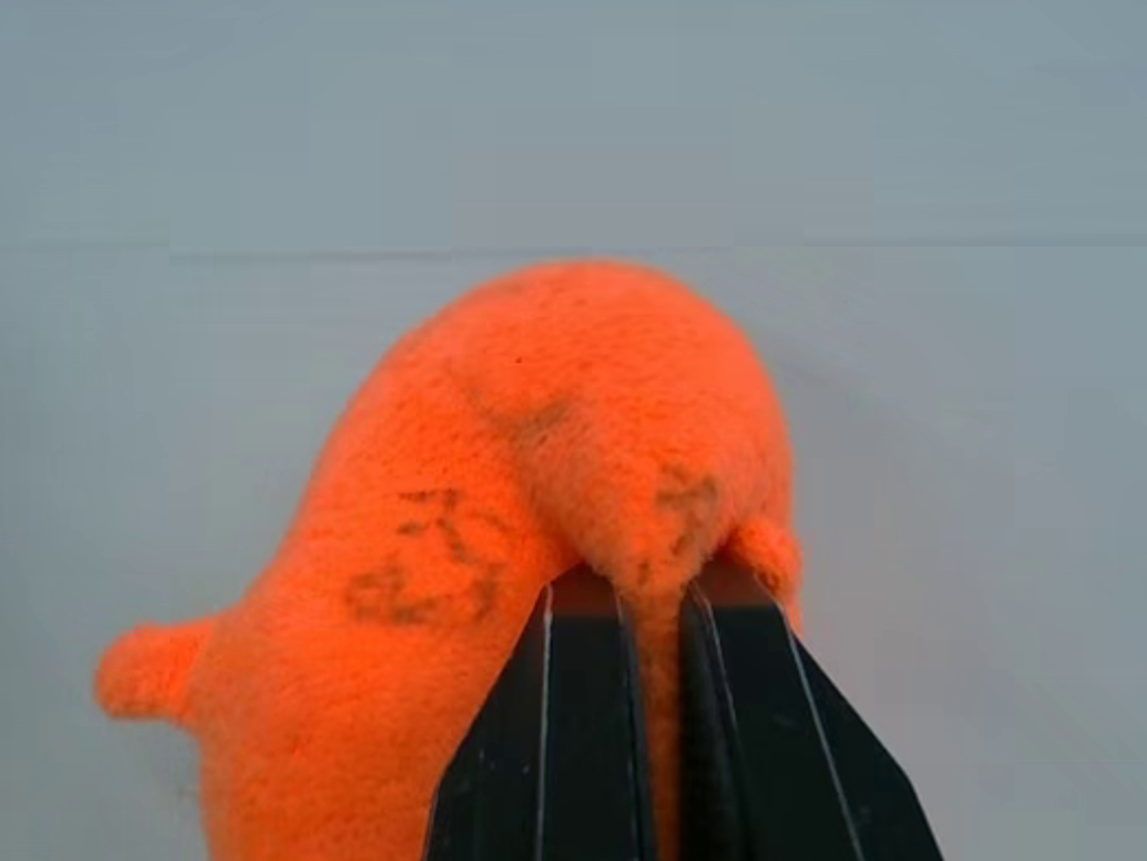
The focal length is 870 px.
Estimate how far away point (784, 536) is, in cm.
9.9
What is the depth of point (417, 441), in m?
0.11
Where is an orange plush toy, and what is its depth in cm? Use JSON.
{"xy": [580, 415], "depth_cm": 10.0}
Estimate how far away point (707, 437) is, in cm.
9.5
